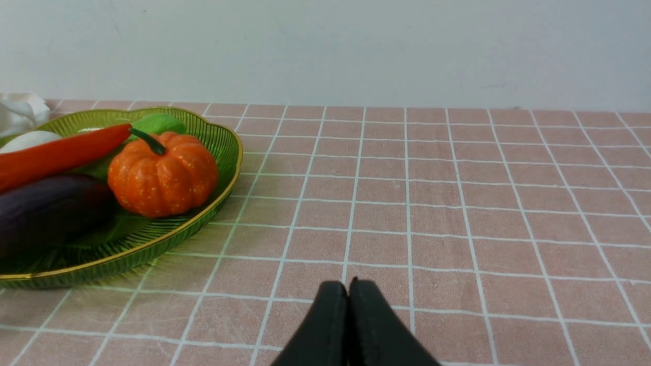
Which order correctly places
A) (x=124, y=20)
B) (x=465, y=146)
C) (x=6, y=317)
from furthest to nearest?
(x=124, y=20)
(x=465, y=146)
(x=6, y=317)

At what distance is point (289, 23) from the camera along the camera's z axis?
1.689 ft

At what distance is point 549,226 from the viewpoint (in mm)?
370

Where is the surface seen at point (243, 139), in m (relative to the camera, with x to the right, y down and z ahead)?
(-0.087, -0.046, 0.506)

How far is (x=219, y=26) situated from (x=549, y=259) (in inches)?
15.95

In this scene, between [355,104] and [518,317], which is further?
[355,104]

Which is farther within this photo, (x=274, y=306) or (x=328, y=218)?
(x=328, y=218)

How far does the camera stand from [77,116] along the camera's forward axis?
1.591ft

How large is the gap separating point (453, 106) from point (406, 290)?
29.5 centimetres

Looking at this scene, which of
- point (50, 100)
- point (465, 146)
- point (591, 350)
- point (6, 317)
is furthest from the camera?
point (50, 100)

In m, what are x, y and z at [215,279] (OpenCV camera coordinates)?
(-0.078, 0.069, 0.336)

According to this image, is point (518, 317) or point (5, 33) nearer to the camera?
point (518, 317)

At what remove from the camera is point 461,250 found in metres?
0.351

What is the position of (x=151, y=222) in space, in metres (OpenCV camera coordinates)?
(-0.143, 0.033, 0.393)

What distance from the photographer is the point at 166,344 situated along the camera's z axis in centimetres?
29.2

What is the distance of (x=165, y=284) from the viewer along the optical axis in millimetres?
334

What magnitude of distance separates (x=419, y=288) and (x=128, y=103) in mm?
447

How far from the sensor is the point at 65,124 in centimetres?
47.7

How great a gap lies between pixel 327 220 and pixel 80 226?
189 millimetres

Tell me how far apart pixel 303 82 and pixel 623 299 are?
38.5 cm

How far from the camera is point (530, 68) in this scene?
1.674ft

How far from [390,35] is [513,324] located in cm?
32.9

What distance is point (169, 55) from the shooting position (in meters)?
0.561
